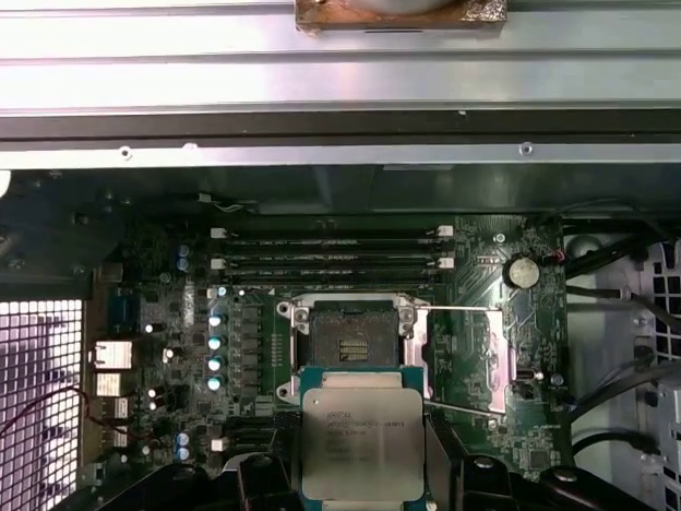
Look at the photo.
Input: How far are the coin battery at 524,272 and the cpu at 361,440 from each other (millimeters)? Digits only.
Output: 185
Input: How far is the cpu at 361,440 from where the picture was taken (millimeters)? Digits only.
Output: 151
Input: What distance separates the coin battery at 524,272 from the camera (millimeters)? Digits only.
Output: 286
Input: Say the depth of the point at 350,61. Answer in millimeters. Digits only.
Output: 325
